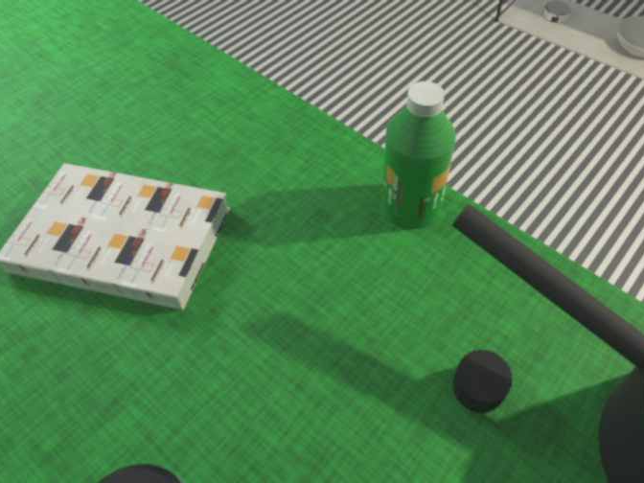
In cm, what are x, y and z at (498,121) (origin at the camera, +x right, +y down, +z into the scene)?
(51.1, -34.8, 154.5)

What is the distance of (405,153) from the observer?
1.540 ft

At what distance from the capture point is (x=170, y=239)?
53.0cm

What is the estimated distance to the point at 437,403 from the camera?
448 millimetres

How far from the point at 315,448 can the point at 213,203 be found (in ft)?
0.83

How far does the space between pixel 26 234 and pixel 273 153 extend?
0.839 ft

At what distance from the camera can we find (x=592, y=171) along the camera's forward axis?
1422 mm

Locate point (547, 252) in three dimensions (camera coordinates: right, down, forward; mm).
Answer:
(224, 11, 527)

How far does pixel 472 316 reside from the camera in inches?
19.35

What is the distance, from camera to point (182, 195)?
0.56 meters

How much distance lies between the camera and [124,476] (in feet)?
1.03

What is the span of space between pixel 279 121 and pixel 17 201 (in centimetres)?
29.0

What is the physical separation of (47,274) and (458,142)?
3.960 ft

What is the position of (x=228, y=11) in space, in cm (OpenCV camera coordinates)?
(-31.7, -78.6, 190.3)

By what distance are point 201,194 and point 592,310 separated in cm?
37.5

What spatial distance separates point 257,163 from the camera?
61.3 cm

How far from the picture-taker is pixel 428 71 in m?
1.68
